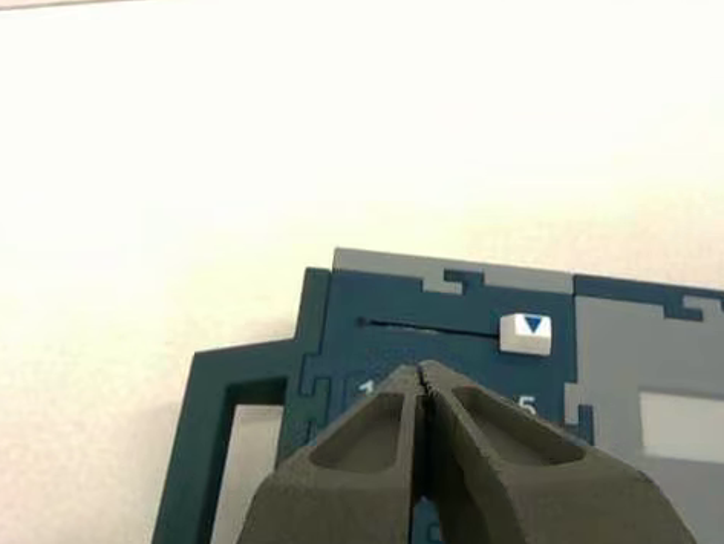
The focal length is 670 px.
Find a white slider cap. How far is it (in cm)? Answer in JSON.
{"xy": [525, 333], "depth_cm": 24.5}
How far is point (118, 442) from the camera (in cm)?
32.1
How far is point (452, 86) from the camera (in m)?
0.428
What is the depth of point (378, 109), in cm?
41.7
